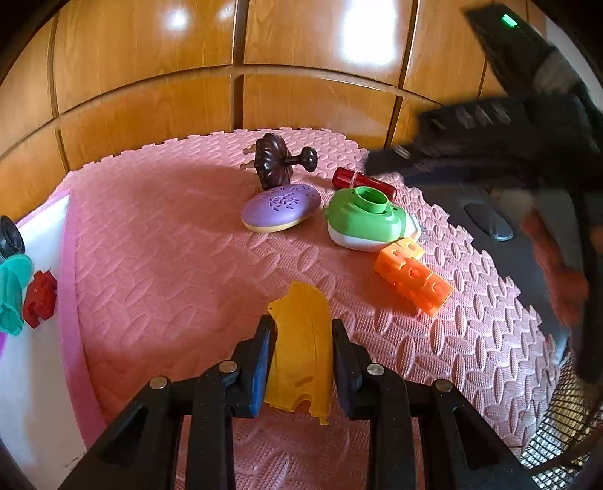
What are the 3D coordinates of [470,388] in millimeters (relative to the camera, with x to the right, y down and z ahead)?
(112, 83, 105)

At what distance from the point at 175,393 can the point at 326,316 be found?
2.91 inches

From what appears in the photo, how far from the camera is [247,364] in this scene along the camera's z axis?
0.252 feet

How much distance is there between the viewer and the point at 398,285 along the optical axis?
150 mm

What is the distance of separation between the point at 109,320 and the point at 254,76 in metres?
0.435

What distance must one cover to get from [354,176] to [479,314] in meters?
0.183

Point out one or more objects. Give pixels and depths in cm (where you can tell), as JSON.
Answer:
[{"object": "red cylinder", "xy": [361, 181], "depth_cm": 22.8}, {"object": "pink foam mat", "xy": [169, 256], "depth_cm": 15.5}, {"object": "purple oval case", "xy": [280, 207], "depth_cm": 16.6}, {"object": "black-capped container", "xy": [9, 239]}, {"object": "pink-rimmed white tray", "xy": [68, 271]}, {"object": "dark brown fluted knob", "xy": [273, 160], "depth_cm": 19.0}]

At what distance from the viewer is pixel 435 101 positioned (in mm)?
460

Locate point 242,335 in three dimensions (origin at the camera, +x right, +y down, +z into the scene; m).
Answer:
(-0.032, 0.041, 0.123)

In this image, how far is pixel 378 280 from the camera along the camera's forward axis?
16.3cm

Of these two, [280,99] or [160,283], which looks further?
[280,99]

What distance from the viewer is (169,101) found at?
28.9 centimetres

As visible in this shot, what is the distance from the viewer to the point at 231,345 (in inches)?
4.62

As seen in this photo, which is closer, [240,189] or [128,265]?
[128,265]

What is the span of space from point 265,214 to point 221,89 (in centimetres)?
33.9

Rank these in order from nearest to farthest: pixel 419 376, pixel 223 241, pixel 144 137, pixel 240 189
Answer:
pixel 419 376 < pixel 223 241 < pixel 240 189 < pixel 144 137

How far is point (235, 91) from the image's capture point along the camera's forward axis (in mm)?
330

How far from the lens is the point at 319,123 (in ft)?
1.432
